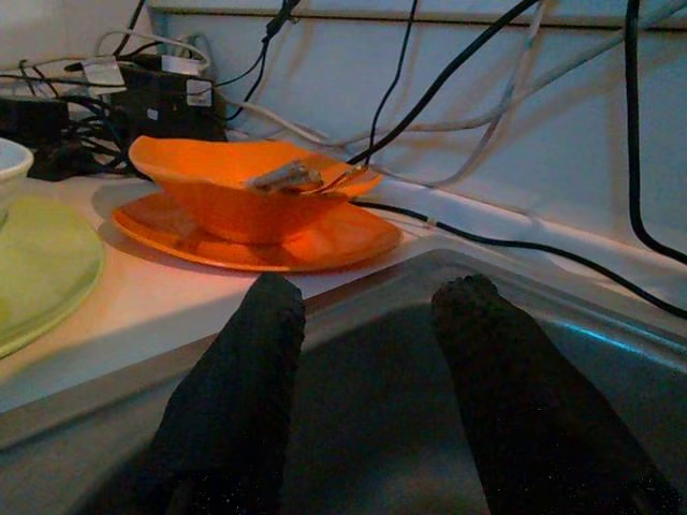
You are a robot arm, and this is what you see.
(1) Based on this photo, what's the distance between the point at (492, 378) and the orange bowl near (242, 187)? (Unit: millimeters) Number only.
Solution: 223
(2) For this image, determine the depth of the point at (492, 378). (Unit: millimeters) Number only.
Solution: 77
(3) Please report the distance between the lens and the orange bowl near (242, 187). (Unit: millimeters) Number only.
Solution: 270
(4) Which is the closer of the two, the point at (627, 280) or the point at (76, 47)?
Solution: point at (627, 280)
